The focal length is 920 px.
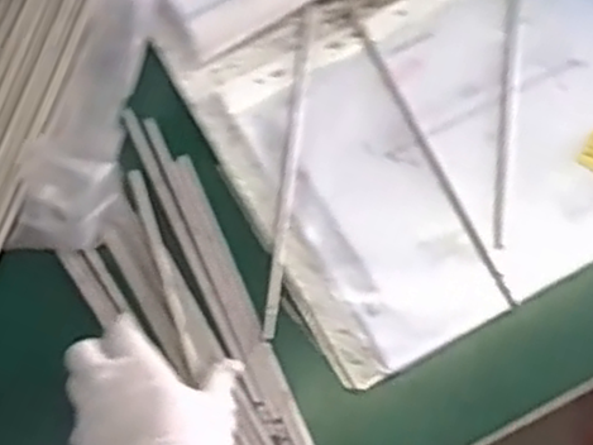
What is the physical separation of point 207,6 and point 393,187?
0.181 m

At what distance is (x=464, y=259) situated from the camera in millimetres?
602

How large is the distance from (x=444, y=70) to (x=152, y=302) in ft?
0.863

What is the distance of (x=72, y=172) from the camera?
1.932 feet

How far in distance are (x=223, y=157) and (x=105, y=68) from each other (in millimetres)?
103

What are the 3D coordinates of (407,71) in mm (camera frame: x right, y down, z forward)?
(79, -108, 654)

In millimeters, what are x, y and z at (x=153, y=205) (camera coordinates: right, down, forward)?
(-97, -12, 617)

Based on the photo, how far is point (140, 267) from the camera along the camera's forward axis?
1.960 ft

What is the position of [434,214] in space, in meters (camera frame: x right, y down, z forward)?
(0.092, -0.006, 0.617)

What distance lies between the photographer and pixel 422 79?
0.651 meters

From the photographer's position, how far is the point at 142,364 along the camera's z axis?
1.716ft

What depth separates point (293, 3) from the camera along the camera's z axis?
0.638 metres

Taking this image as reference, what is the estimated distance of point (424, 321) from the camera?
58.7 centimetres

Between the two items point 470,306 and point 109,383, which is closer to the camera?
point 109,383

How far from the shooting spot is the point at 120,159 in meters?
0.617

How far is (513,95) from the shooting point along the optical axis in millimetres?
645

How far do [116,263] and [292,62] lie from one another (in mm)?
189

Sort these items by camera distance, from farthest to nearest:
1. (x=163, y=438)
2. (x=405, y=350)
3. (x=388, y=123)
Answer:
(x=388, y=123) > (x=405, y=350) > (x=163, y=438)

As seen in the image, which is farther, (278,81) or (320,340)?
(278,81)

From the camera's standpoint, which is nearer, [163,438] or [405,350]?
[163,438]

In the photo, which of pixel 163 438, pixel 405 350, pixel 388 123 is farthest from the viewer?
pixel 388 123

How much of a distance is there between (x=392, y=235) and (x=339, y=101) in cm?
10.5

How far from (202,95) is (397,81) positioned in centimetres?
13.9
